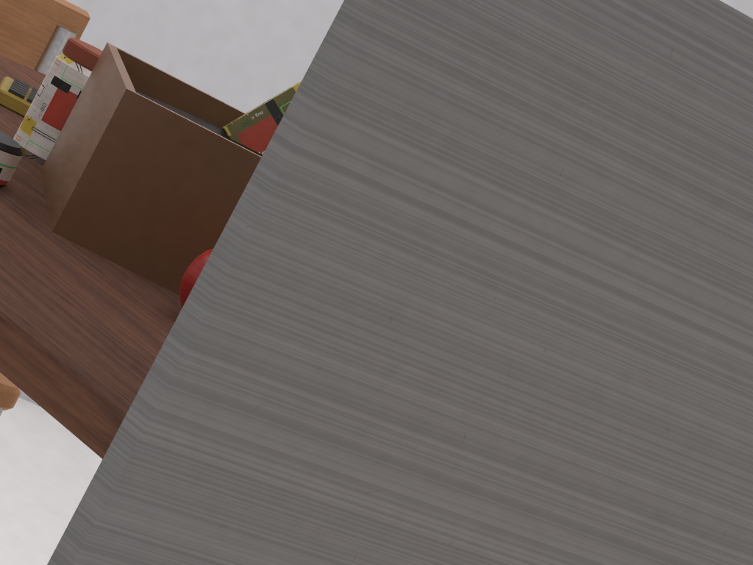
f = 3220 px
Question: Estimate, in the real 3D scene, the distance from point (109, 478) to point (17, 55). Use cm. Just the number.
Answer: 216

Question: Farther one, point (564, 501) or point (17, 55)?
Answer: point (17, 55)

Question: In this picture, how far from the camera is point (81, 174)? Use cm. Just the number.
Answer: 238

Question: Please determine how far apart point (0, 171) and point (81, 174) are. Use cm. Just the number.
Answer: 9

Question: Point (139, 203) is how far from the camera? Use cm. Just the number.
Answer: 239

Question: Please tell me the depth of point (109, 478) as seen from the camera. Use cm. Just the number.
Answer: 184

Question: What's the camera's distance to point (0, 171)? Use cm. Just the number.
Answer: 243

